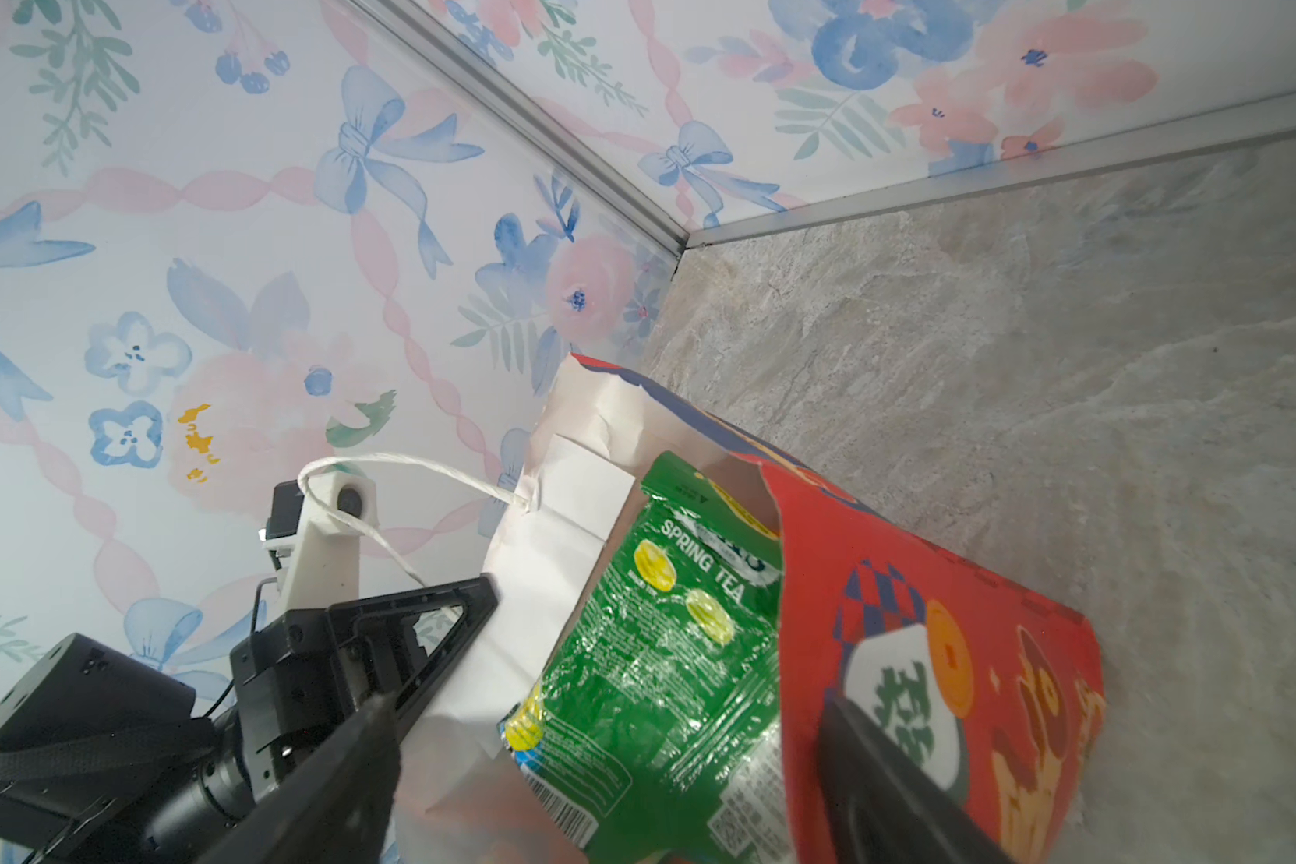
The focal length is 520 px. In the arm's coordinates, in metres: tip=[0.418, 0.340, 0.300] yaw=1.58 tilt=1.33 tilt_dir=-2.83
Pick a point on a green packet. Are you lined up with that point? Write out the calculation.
Green packet: at (671, 612)
Where the gripper would land if lowered vertically: (1094, 836)
Offset right in the image ≈ -0.022 m
Offset up in the image ≈ 0.039 m
Image right, in the arm's axes = (cos(yaw), sin(yaw)) = (cos(1.58), sin(1.58)) = (-0.009, 1.000)
Image up, in the arm's axes = (-sin(yaw), cos(yaw)) = (-1.000, -0.009)
Move = offset right × image right + offset up × image up = -0.022 × (-0.009, 1.000) + 0.039 × (-1.000, -0.009) = (-0.039, -0.022) m
Target = tip + move = (0.418, 0.340) + (-0.039, -0.022) = (0.379, 0.318) m
Length of the move = √((-0.039)² + (-0.022)²) = 0.045 m
Lined up (within 0.02 m)? 0.045 ≥ 0.02, so no
